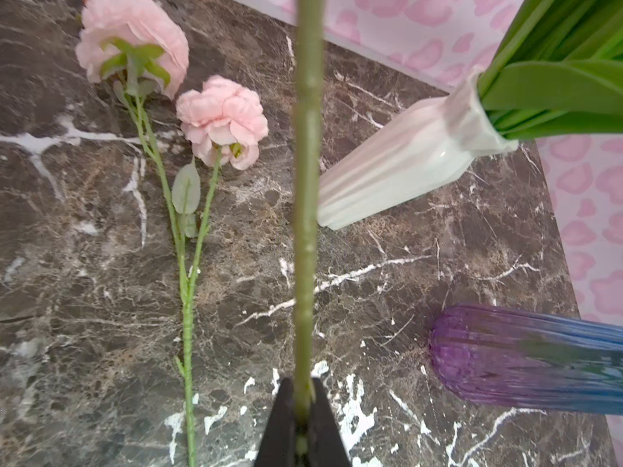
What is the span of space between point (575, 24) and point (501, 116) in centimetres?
4.3

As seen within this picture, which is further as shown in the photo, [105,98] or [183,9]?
[183,9]

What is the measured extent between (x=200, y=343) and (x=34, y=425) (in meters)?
0.105

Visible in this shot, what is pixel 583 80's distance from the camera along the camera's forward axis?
0.370 ft

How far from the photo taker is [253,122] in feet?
0.831

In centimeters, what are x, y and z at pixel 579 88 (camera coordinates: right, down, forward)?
(10.4, -5.3, 11.6)

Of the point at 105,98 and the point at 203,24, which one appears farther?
the point at 203,24

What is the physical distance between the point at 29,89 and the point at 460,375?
1.536 feet

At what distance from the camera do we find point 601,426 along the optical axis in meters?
0.545

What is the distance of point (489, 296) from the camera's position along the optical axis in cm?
45.4

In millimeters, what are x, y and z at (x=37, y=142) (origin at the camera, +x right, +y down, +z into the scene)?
(-203, -63, 205)

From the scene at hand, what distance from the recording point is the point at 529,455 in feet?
1.387

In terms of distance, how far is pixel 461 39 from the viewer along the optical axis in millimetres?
466

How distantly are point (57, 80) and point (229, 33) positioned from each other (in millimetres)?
172

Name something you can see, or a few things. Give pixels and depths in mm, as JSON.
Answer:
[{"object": "white vase", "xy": [402, 164], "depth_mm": 206}]

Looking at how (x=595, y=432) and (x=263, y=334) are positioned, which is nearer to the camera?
(x=263, y=334)

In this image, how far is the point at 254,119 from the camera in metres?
0.254

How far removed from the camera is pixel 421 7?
406mm
